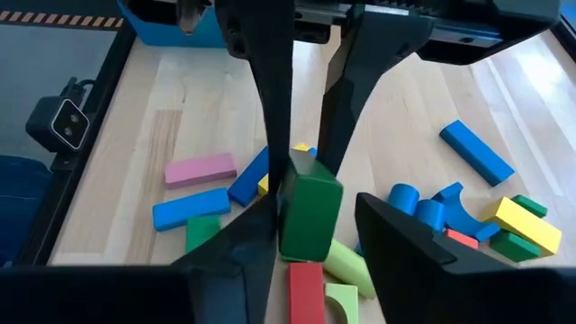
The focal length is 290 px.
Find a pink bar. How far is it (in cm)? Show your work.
Location: (200, 168)
Edges: (164, 176), (235, 163)
Span in the image = sqrt((235 - 164)^2 + (176 - 163)^2) = 72 px
True span ≈ 7.7 cm
Distance = focal length * true span / span in the image = 290 * 7.7 / 72 = 31.0 cm
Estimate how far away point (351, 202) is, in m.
0.326
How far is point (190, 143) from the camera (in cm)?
35.0
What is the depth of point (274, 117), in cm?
11.9
